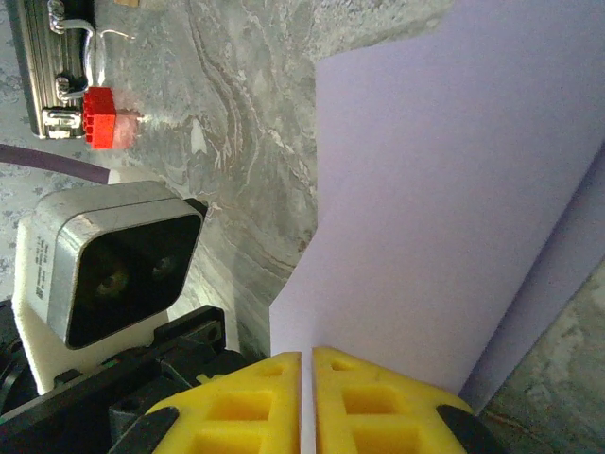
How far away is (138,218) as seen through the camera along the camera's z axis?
0.335 feet

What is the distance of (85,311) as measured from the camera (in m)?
0.101

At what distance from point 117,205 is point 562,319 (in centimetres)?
10.7

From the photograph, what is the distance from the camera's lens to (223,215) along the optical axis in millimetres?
174

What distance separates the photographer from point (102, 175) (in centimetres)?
15.8

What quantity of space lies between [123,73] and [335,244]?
0.295 metres

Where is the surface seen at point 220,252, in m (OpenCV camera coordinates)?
(-0.041, 0.012, 0.183)

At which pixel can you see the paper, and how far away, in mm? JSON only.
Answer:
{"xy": [454, 189], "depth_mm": 72}

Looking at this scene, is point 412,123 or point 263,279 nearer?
point 412,123

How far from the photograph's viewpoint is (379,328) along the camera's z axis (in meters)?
0.086

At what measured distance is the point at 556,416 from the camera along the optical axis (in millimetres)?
64

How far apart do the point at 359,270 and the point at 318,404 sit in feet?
0.117

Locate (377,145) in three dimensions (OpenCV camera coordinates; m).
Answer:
(0.017, -0.019, 0.087)

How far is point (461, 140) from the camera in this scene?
2.75 inches

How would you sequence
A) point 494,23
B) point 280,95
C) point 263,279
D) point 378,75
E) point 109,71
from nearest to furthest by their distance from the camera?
point 494,23 < point 378,75 < point 280,95 < point 263,279 < point 109,71

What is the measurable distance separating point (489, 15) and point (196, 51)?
144 millimetres

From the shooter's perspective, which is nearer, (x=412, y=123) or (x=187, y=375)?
(x=412, y=123)

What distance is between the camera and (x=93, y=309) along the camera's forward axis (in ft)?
0.338
